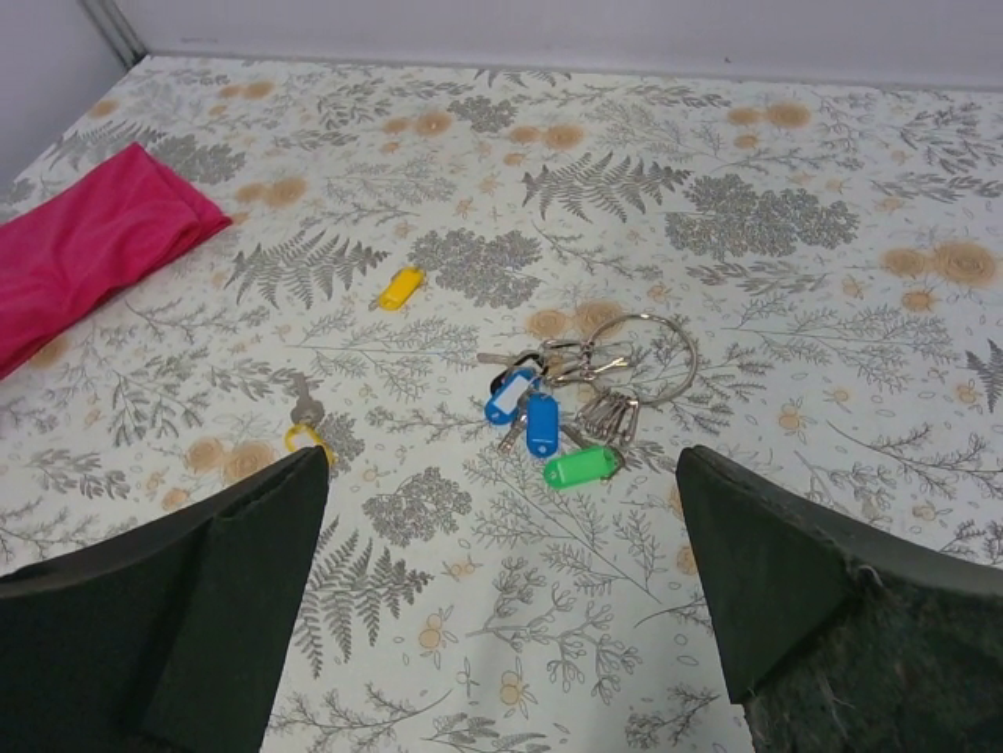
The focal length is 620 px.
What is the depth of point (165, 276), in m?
0.58
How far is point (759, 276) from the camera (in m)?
0.48
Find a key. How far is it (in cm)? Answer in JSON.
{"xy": [307, 411], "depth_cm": 47.3}
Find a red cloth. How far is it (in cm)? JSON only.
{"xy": [130, 218], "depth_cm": 60.4}
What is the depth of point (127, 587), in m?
0.07
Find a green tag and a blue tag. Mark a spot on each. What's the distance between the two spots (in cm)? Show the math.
Green tag: pixel (593, 463), depth ≈ 41.2 cm
Blue tag: pixel (541, 408), depth ≈ 43.5 cm
Gap in the image plane ≈ 4.9 cm
Depth gap = 43.5 - 41.2 = 2.3 cm
Total distance = √(gap in the image plane² + depth gap²) = √(4.9² + 2.3²) = 5.4 cm
